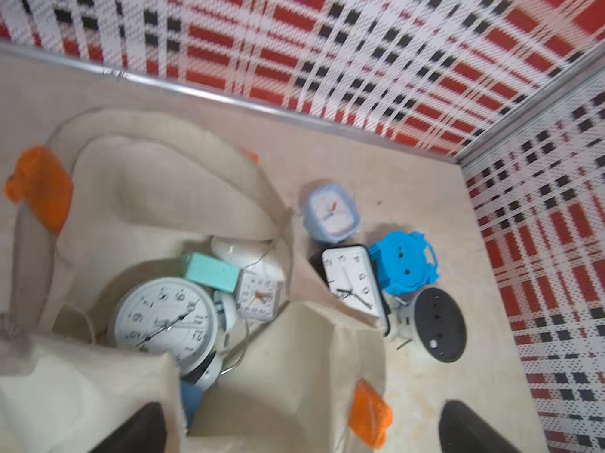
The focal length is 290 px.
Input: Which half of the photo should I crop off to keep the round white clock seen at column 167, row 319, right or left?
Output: Right.
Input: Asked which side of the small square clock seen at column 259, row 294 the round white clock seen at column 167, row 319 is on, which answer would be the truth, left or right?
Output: Left.
